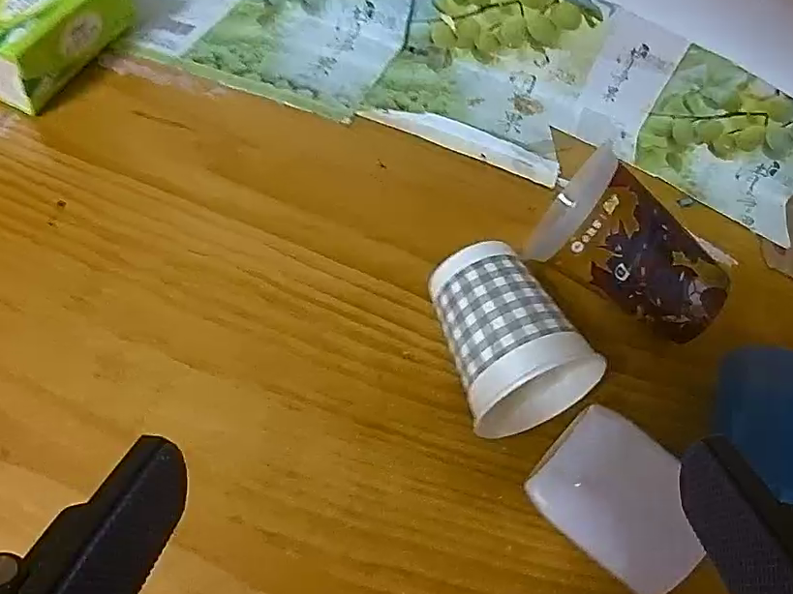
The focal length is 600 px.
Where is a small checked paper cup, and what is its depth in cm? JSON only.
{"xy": [525, 364], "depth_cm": 26.0}
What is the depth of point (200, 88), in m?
0.404
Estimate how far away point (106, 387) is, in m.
0.276
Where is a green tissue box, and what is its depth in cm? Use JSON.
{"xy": [25, 44], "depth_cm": 32.1}
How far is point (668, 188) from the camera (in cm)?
44.2
